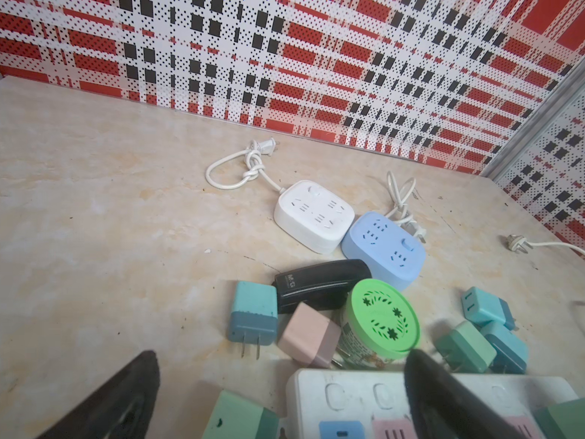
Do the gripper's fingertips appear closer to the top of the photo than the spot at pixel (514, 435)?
Yes
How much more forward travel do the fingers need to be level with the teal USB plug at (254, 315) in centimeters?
~10.0 centimetres
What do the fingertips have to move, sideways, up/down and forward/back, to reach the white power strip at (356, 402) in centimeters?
5.8 centimetres right; 11.3 centimetres down; 5.1 centimetres forward
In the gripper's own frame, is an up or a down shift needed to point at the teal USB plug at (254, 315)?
Down
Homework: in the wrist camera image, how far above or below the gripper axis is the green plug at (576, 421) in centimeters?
13.7 centimetres down
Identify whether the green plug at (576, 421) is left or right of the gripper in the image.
Right
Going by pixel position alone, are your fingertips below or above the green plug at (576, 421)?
Above
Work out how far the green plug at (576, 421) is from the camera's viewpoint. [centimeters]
~20.2 centimetres
